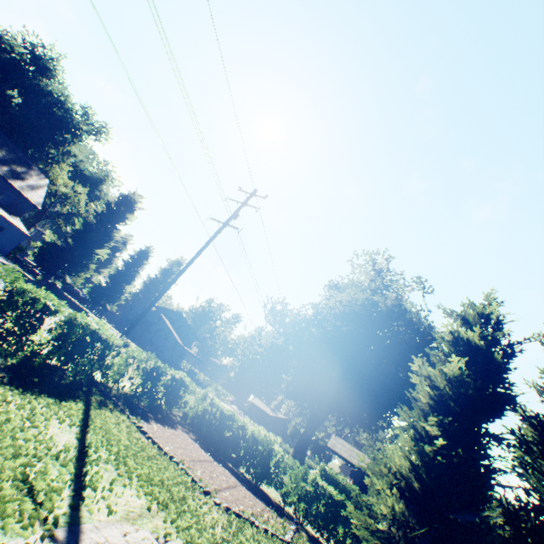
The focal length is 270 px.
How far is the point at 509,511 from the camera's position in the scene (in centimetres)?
880

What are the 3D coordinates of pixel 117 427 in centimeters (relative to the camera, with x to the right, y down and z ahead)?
(-438, 440, 772)

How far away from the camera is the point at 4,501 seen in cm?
326

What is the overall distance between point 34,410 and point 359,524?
34.1ft

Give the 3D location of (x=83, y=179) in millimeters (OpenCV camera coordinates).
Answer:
(-47761, -23395, 69000)

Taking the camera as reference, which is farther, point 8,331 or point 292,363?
point 292,363

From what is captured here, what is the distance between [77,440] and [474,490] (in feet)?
36.4

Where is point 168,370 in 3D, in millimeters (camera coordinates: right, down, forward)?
(-4794, 4557, 12625)

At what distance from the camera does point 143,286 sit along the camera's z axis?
78.4 m

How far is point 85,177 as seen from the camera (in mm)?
67375

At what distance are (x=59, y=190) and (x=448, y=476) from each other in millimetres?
56743

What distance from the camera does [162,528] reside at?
16.2ft

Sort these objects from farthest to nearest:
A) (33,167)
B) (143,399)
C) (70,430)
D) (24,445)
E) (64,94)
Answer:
(64,94) > (33,167) > (143,399) > (70,430) > (24,445)

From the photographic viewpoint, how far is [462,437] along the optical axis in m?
9.41

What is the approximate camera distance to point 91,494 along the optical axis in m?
4.38

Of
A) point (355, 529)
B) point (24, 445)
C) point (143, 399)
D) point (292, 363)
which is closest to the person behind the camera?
point (24, 445)

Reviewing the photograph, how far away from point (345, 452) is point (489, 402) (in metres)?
38.0

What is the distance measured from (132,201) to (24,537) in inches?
1479

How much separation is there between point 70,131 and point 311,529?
6012 centimetres

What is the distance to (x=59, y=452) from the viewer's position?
4.76 meters

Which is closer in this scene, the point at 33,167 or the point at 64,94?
the point at 33,167

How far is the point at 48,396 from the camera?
661 cm
